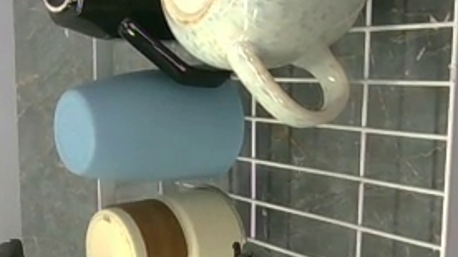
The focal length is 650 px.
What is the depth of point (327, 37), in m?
0.320
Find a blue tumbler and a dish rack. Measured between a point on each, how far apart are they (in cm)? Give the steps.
Blue tumbler: at (128, 128), depth ≈ 37.9 cm
Dish rack: at (397, 204), depth ≈ 38.1 cm
Difference in the image plane ≈ 16.5 cm
Depth difference = 38.1 − 37.9 = 0.2 cm
Total distance = √(difference in the image plane² + depth difference²) = √(16.5² + 0.2²) = 16.5 cm
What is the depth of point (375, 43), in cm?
38.1
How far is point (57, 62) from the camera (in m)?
0.734
